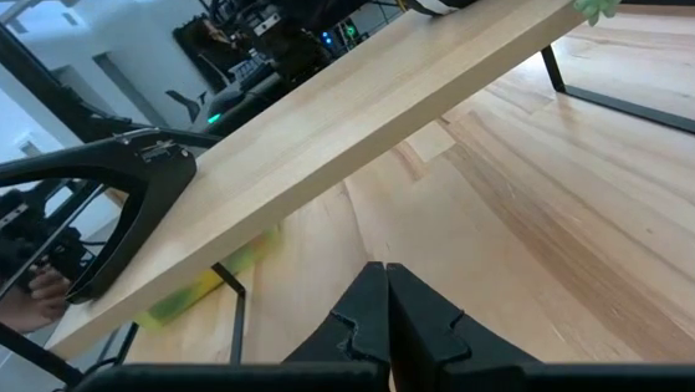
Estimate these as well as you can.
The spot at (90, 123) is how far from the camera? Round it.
67 centimeters

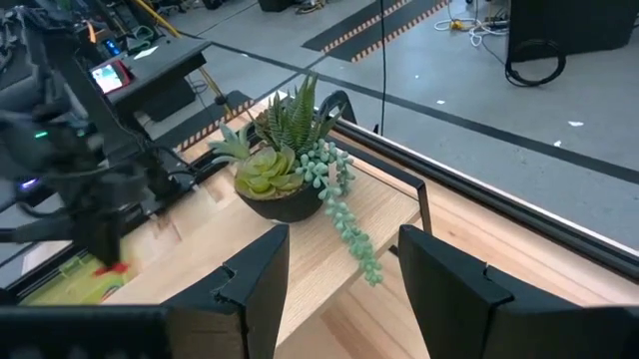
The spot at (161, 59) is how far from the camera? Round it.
115 centimeters

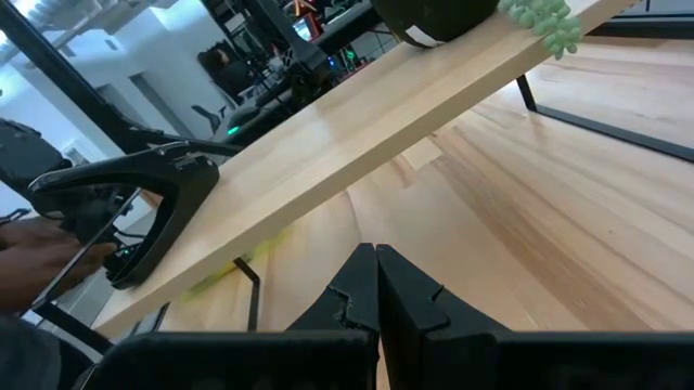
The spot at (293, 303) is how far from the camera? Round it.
38 centimeters

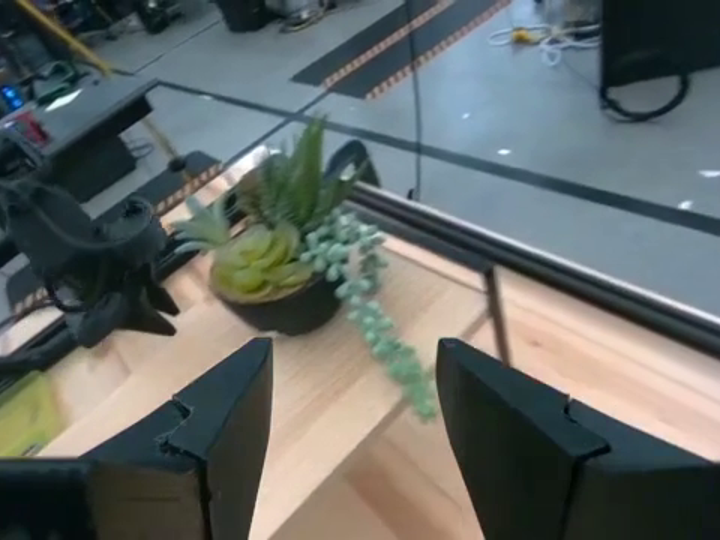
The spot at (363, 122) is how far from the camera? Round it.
284 centimeters

